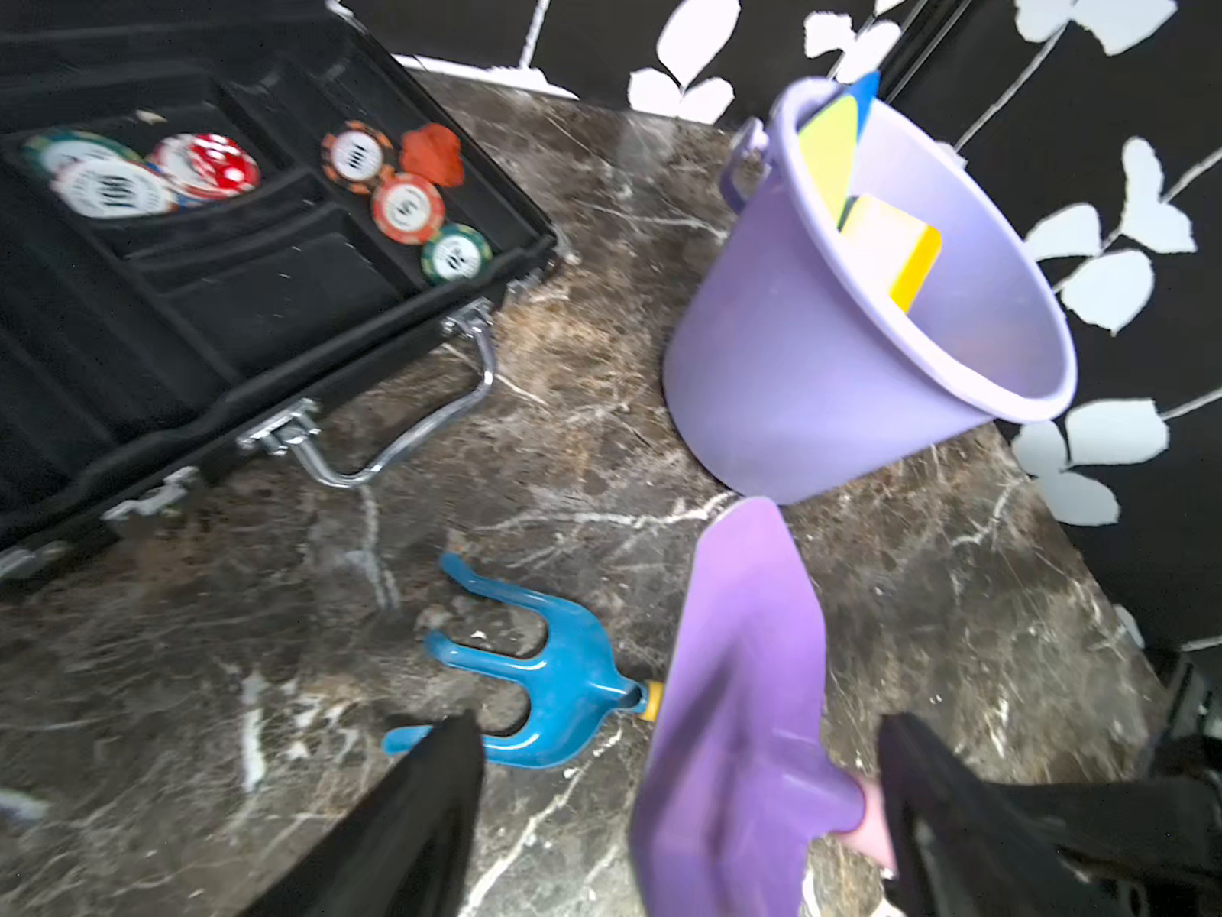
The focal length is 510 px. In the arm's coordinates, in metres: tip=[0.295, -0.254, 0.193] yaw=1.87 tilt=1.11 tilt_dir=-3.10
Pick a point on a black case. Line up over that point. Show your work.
Black case: at (163, 341)
Spot straight below the gripper: (675, 736)
Offset right in the image ≈ -0.169 m
Offset up in the image ≈ 0.143 m
Image right, in the arm's axes = (cos(yaw), sin(yaw)) = (cos(1.87), sin(1.87)) = (-0.295, 0.956)
Image up, in the arm's axes = (-sin(yaw), cos(yaw)) = (-0.956, -0.295)
Move = offset right * image right + offset up * image up = -0.169 * (-0.295, 0.956) + 0.143 * (-0.956, -0.295) = (-0.087, -0.204) m
Goal = tip + move = (0.295, -0.254) + (-0.087, -0.204) = (0.208, -0.458) m
Length of the move = sqrt((-0.087)^2 + (-0.204)^2) = 0.222 m
Lined up before the move (within 0.02 m)? 0.222 >= 0.02, so no
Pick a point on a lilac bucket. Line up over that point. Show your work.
Lilac bucket: at (815, 383)
Spot straight below the gripper: (675, 736)
Offset right in the image ≈ 0.103 m
Offset up in the image ≈ 0.154 m
Image right, in the arm's axes = (cos(yaw), sin(yaw)) = (cos(1.87), sin(1.87)) = (-0.295, 0.956)
Image up, in the arm's axes = (-sin(yaw), cos(yaw)) = (-0.956, -0.295)
Move = offset right * image right + offset up * image up = 0.103 * (-0.295, 0.956) + 0.154 * (-0.956, -0.295) = (-0.178, 0.053) m
Goal = tip + move = (0.295, -0.254) + (-0.178, 0.053) = (0.117, -0.201) m
Length of the move = sqrt((-0.178)^2 + 0.053^2) = 0.186 m
Lined up before the move (within 0.02 m)? 0.186 >= 0.02, so no
